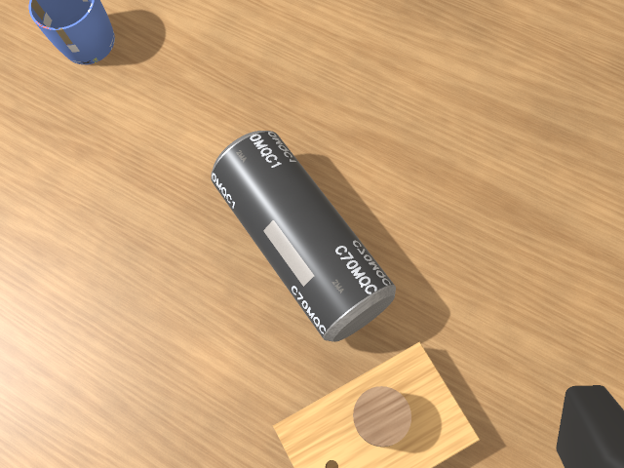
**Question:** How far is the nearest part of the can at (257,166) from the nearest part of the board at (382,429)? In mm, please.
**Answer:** 24 mm.

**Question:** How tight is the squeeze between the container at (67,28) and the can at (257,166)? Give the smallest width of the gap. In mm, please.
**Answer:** 144 mm.

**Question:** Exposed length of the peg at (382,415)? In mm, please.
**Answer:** 20 mm.

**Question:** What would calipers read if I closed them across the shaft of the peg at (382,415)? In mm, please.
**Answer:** 32 mm.

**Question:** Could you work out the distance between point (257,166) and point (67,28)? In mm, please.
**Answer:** 176 mm.

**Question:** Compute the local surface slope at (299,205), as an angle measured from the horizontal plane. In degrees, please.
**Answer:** 15°.

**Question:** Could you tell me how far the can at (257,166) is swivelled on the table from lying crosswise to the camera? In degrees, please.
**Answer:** 55°.

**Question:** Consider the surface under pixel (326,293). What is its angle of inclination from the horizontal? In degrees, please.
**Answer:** 26°.

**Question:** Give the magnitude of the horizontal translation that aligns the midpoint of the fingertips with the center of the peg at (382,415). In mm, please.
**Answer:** 31 mm.

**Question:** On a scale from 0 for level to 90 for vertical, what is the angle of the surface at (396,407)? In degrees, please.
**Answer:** 0°.

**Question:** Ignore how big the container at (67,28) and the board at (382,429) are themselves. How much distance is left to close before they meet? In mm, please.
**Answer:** 298 mm.

